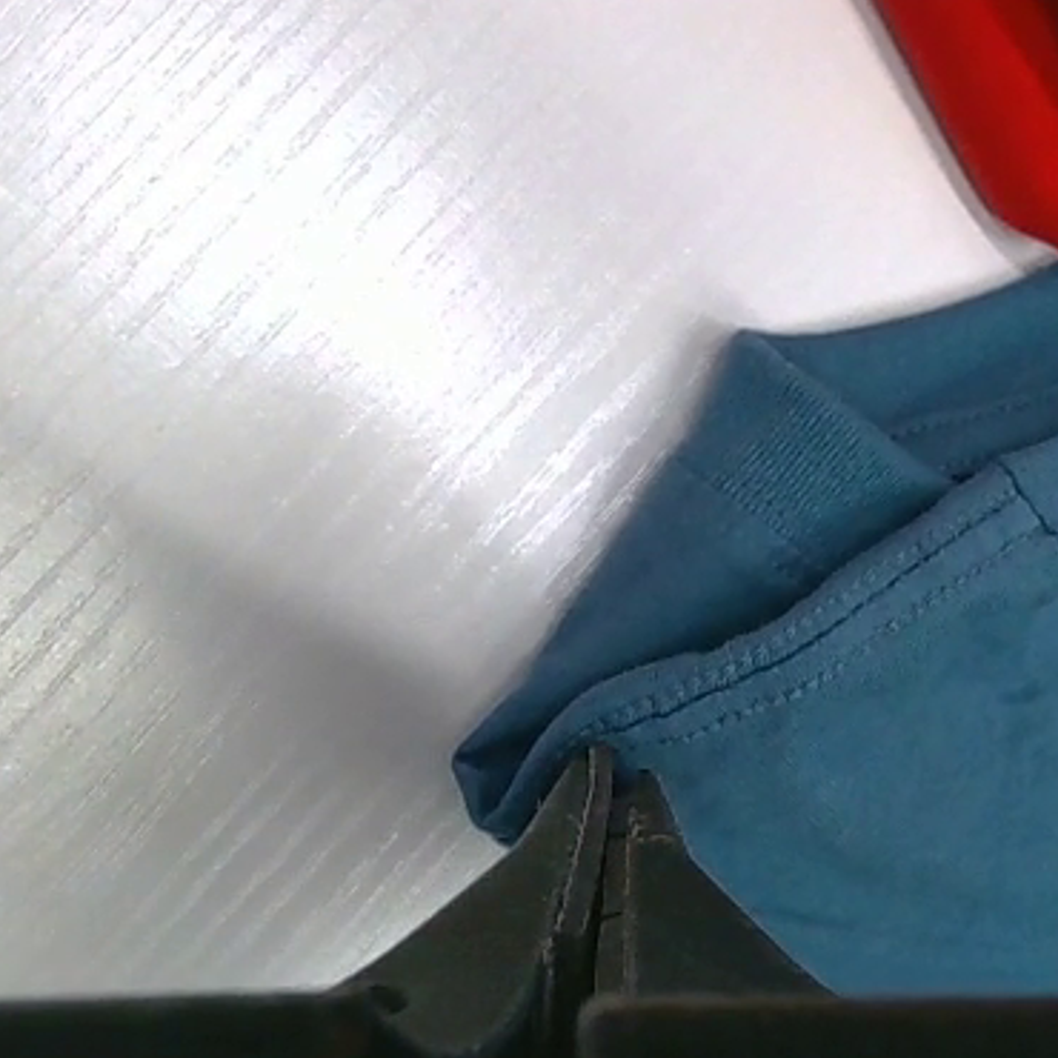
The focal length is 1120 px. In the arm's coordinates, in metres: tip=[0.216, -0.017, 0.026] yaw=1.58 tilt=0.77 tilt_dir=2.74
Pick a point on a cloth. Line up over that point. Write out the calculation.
Cloth: pixel (982, 27)
Spot straight below the gripper: (588, 769)
Offset right in the image ≈ 0.052 m
Offset up in the image ≈ 0.101 m
Image right, in the arm's axes = (cos(yaw), sin(yaw)) = (cos(1.58), sin(1.58)) = (-0.009, 1.000)
Image up, in the arm's axes = (-sin(yaw), cos(yaw)) = (-1.000, -0.009)
Move = offset right × image right + offset up × image up = 0.052 × (-0.009, 1.000) + 0.101 × (-1.000, -0.009) = (-0.101, 0.051) m
Goal = tip + move = (0.216, -0.017) + (-0.101, 0.051) = (0.115, 0.034) m
Length of the move = √((-0.101)² + 0.051²) = 0.113 m
Lined up before moving (within 0.02 m)? 0.113 ≥ 0.02, so no
